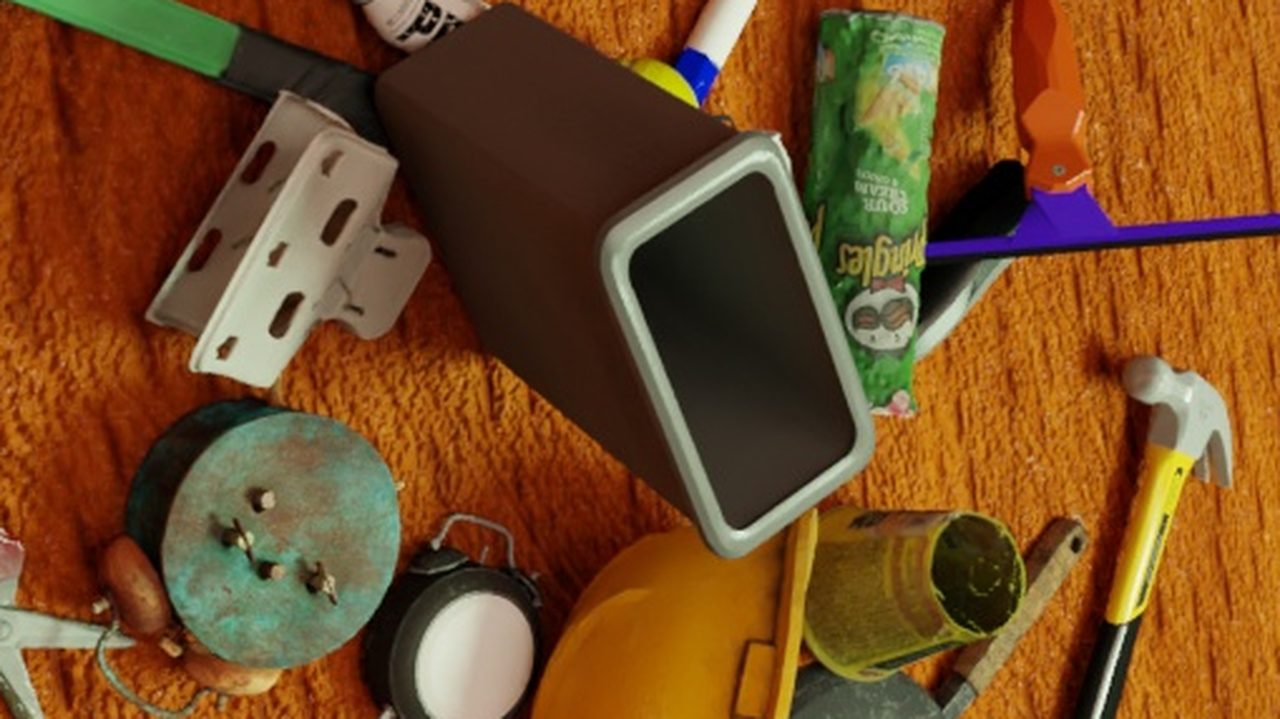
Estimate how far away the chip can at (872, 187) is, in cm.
127.8
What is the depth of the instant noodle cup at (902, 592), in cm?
127.7
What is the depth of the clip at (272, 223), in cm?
107.4
